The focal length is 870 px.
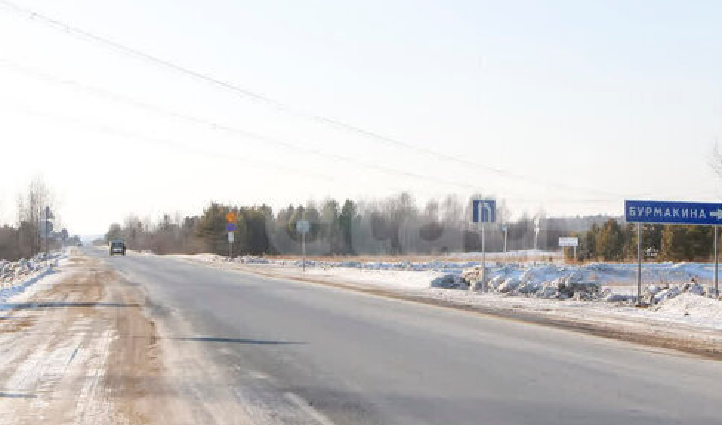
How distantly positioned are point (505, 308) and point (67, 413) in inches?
680

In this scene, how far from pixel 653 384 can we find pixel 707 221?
54.2 ft

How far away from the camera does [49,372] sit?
11579 mm

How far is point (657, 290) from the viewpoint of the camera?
2911 centimetres

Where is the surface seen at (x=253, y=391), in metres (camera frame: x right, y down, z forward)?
(-1.19, 2.02, 9.80)

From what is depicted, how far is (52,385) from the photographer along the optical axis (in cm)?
1041

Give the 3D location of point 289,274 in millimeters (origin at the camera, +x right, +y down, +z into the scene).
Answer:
(-3990, 3578, 49621)

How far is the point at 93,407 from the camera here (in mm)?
8903

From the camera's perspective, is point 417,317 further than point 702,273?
No

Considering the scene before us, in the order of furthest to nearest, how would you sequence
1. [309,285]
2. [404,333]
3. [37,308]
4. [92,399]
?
[309,285] > [37,308] > [404,333] > [92,399]

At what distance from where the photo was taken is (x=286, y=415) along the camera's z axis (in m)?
8.35

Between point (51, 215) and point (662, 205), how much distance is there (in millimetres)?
53519

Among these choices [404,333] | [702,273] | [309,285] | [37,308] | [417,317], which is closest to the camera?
[404,333]

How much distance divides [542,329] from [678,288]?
13780mm

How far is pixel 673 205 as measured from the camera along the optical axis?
84.8ft

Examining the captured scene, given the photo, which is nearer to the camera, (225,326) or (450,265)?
(225,326)

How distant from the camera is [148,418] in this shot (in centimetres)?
832

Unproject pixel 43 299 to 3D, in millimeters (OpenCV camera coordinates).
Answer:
(-10040, 2838, 28526)

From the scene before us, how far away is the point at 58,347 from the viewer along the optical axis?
48.1 ft

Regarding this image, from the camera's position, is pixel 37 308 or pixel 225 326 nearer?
pixel 225 326

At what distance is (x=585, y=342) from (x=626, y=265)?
51.1 meters

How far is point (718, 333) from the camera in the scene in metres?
17.3

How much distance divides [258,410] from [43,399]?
2507mm
